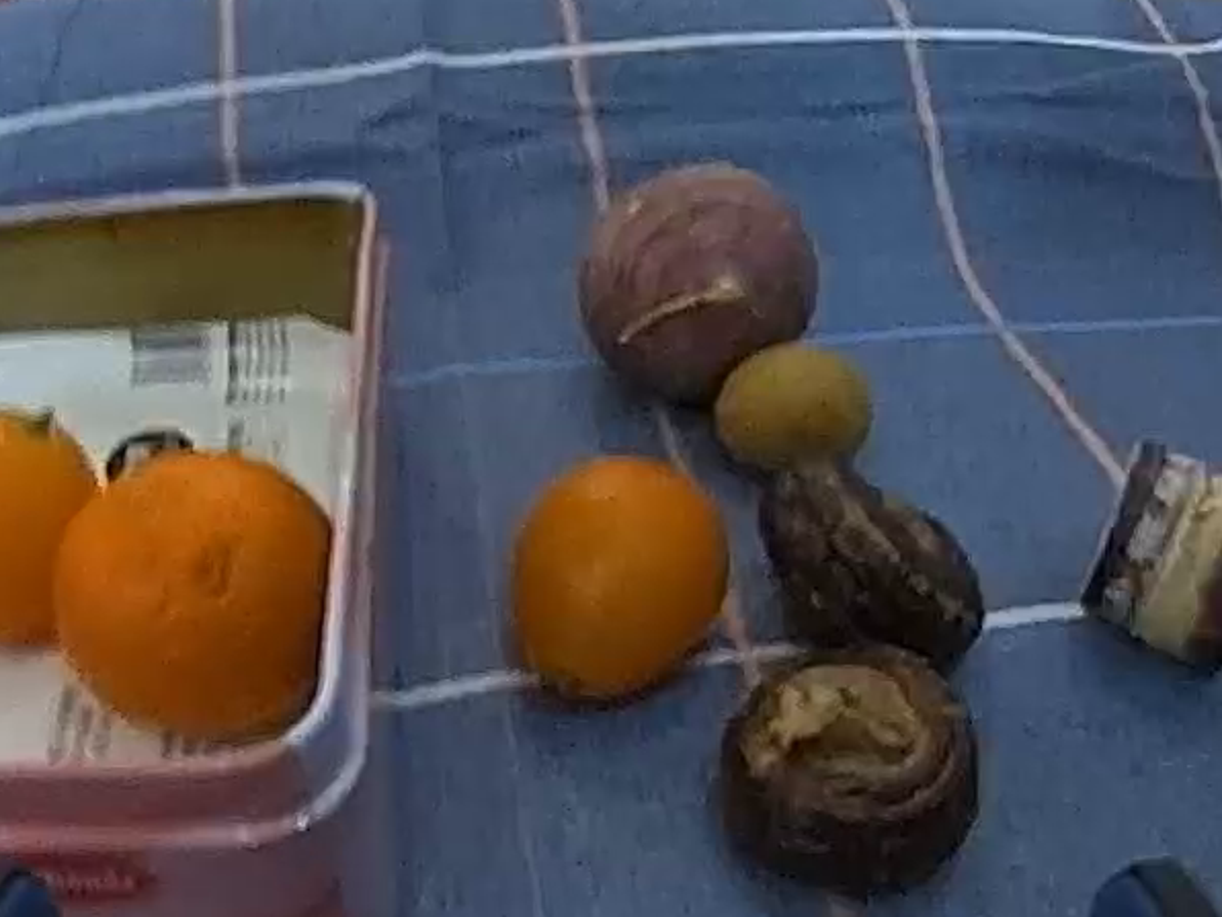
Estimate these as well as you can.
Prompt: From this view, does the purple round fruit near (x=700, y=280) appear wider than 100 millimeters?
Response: no

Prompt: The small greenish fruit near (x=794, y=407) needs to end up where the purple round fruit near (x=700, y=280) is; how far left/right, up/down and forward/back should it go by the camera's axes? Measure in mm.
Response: left: 17 millimeters, then up: 24 millimeters, then forward: 1 millimeter

